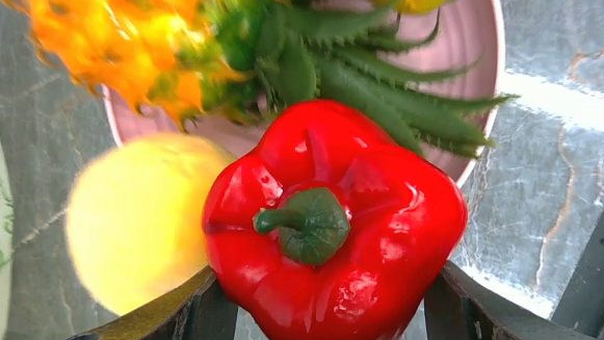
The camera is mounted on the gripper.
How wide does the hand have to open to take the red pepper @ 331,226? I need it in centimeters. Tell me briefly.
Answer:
Maybe 6.6 cm.
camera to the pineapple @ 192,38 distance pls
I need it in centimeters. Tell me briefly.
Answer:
Roughly 12.5 cm.
